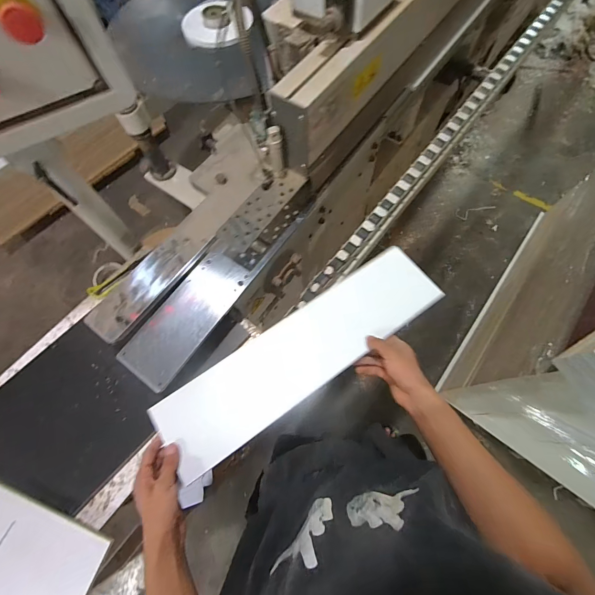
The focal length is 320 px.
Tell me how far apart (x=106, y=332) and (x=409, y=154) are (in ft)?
4.095

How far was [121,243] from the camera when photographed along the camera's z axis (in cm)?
77.2

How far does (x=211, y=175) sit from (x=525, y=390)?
0.959 metres

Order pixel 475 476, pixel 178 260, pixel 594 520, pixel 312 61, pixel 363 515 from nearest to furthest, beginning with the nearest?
pixel 363 515, pixel 475 476, pixel 312 61, pixel 178 260, pixel 594 520

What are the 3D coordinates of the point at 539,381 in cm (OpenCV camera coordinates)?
(57.0, 19.6, 75.4)

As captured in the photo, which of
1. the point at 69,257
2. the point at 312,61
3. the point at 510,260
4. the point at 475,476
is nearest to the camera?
the point at 475,476

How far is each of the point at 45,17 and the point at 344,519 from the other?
67.3 cm

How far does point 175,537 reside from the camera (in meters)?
0.453

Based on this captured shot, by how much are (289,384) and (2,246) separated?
2009 millimetres

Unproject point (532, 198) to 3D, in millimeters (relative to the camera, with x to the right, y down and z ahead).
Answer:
(1282, -545, 1718)

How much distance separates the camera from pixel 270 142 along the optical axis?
62.1 centimetres

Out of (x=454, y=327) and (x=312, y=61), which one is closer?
(x=312, y=61)

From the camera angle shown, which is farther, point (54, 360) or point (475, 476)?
point (54, 360)

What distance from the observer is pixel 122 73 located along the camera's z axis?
1.513 ft

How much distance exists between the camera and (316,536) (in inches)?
12.79

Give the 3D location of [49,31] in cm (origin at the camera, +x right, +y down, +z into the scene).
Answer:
(-30.6, -33.0, 38.6)

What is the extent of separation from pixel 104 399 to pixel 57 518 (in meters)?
0.210

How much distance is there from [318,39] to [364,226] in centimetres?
39.4

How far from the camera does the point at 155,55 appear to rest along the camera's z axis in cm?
113.6

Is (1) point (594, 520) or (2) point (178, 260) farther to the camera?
(1) point (594, 520)

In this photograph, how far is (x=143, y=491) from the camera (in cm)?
47.5

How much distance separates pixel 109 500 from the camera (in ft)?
2.080

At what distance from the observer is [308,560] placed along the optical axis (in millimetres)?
298
